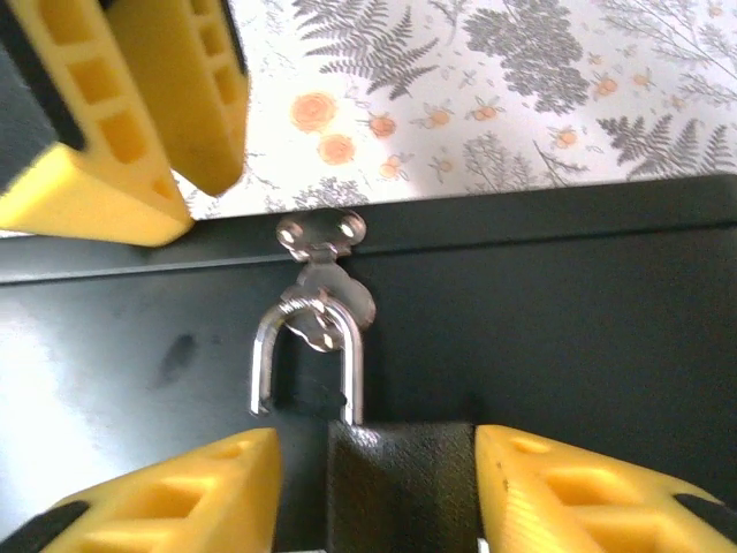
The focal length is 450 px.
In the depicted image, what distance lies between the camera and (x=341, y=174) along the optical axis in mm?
332

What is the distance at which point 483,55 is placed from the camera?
0.36m

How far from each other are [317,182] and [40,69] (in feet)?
0.84

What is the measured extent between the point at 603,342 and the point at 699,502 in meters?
0.05

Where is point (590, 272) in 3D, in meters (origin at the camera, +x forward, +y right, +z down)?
(0.113, 0.055, -0.001)

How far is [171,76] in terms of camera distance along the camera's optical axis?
12.5 cm

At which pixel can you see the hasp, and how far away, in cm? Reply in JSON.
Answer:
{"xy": [324, 243], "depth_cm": 11.8}

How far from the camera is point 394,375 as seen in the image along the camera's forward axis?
10.9 cm

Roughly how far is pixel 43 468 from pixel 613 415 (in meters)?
0.14

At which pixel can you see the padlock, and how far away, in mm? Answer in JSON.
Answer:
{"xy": [401, 482], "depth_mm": 89}

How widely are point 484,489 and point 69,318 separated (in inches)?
4.35

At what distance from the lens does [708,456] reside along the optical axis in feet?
0.33

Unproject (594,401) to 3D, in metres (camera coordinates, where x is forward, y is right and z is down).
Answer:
(0.105, 0.052, 0.029)

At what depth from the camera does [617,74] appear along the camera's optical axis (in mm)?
346

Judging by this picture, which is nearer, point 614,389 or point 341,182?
point 614,389

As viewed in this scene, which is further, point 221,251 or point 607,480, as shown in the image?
point 221,251

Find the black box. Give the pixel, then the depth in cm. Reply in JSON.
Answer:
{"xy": [553, 310], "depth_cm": 11.1}

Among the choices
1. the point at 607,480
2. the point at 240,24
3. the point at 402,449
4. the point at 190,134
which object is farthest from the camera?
the point at 240,24

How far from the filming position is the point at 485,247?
116 mm

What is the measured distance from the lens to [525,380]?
0.350 feet
